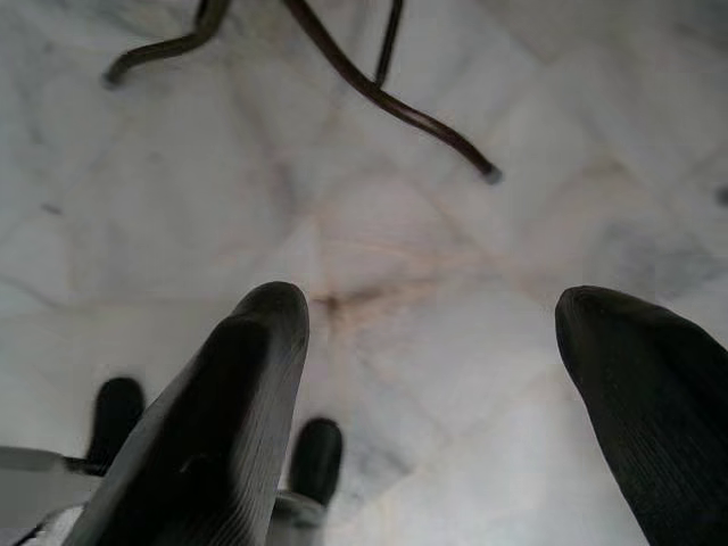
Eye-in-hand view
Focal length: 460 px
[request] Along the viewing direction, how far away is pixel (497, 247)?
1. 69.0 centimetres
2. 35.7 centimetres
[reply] 1
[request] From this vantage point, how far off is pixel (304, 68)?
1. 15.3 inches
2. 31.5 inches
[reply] 2
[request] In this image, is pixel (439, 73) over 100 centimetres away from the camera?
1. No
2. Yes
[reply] 1
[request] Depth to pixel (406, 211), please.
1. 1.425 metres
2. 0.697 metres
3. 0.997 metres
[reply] 2
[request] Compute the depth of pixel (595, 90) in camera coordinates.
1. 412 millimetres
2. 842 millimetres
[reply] 2
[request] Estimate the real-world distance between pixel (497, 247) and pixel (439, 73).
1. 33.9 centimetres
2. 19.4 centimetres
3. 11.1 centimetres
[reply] 1
